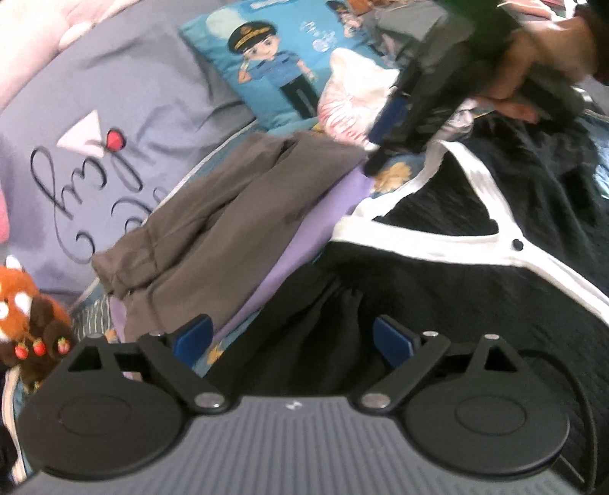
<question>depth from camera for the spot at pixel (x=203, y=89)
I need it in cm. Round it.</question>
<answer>Approximately 51 cm.</answer>
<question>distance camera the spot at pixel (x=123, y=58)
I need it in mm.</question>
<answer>403 mm or so.</answer>
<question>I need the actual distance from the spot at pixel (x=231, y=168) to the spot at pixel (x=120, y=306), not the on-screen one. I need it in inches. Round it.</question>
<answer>Around 10 in.</answer>
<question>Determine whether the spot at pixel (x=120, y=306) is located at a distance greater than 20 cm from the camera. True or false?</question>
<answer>true</answer>
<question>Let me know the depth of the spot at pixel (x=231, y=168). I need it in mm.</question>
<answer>Maybe 333 mm.</answer>
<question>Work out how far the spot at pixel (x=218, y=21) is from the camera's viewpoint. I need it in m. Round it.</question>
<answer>Depth: 0.43 m.</answer>
